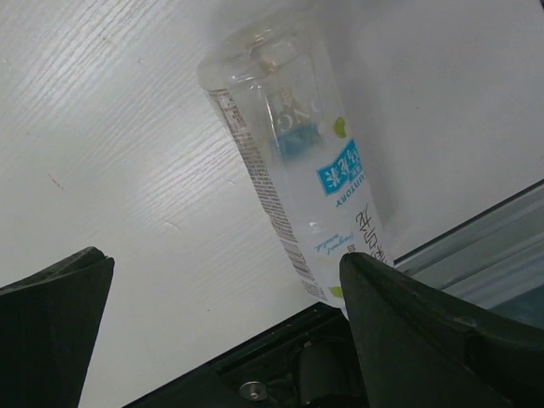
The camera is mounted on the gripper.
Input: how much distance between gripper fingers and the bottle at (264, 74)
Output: 3in
